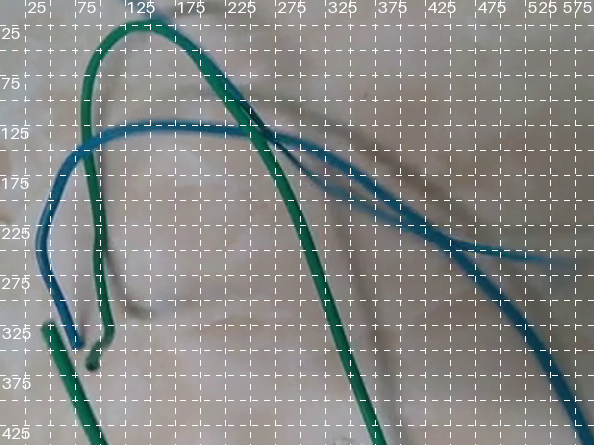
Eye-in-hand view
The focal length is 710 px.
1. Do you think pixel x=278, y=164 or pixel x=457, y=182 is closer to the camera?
Pixel x=457, y=182.
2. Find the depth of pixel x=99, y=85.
Roughly 22 centimeters.
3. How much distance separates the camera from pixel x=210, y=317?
Roughly 19 centimeters.
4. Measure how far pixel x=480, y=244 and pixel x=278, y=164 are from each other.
Roughly 6 centimeters.
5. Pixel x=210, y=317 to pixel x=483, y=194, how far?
Roughly 8 centimeters.
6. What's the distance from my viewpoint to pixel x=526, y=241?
Roughly 15 centimeters.
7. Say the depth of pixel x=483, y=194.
Roughly 16 centimeters.
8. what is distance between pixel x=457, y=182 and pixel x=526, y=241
Roughly 2 centimeters.
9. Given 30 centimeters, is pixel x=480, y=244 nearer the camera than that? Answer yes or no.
Yes.
